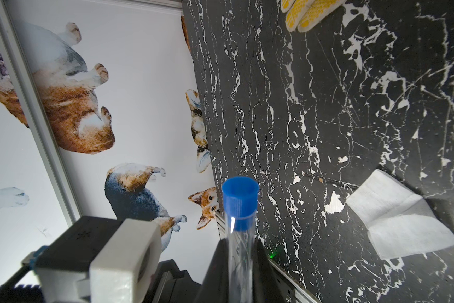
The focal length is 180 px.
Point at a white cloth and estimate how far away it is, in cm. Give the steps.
Pixel: (406, 229)
Endpoints: (372, 244), (424, 200)
Size in pixels = sqrt((424 - 372)^2 + (244 - 200)^2) = 68 px
True size ≈ 7.7 cm
Depth = focal length * true size / size in pixels = 180 * 7.7 / 68 = 20.4 cm
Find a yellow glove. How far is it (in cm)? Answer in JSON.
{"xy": [310, 4], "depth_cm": 22.5}
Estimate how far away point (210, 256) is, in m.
0.745
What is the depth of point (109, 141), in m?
0.509
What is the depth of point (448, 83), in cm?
15.8
